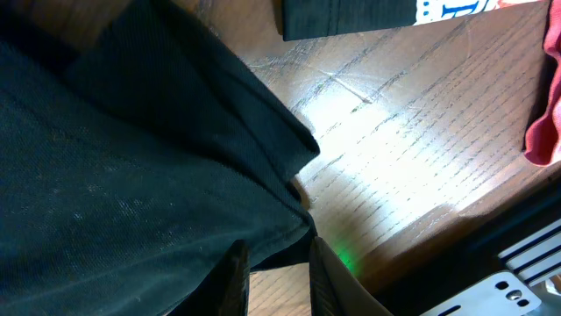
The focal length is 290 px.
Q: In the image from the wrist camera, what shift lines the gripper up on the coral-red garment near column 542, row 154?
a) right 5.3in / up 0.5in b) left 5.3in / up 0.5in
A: a)
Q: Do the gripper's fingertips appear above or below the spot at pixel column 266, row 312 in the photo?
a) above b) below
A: a)
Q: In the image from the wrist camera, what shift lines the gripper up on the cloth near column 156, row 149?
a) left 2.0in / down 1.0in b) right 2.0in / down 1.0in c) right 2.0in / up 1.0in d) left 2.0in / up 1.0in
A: d)
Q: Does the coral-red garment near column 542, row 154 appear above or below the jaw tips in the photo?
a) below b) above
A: b)
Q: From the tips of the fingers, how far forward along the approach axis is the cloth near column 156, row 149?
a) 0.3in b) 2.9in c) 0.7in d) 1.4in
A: d)
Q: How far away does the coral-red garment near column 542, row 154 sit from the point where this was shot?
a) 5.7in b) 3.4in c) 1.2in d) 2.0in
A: a)
